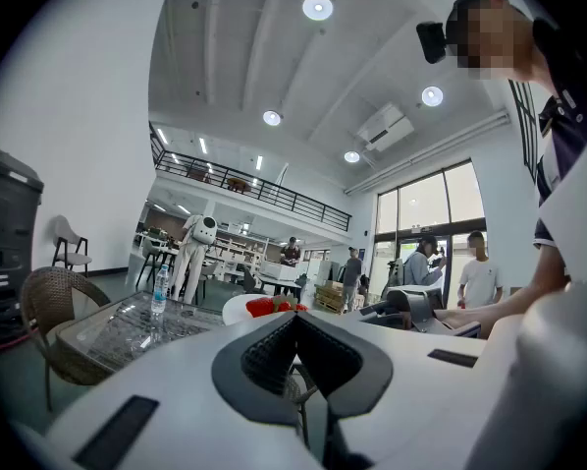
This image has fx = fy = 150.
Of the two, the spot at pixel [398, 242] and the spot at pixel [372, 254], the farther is the spot at pixel [372, 254].
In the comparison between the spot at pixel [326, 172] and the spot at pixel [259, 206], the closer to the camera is the spot at pixel [259, 206].
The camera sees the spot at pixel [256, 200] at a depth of 4.35 meters.
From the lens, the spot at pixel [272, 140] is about 4.88 meters away.
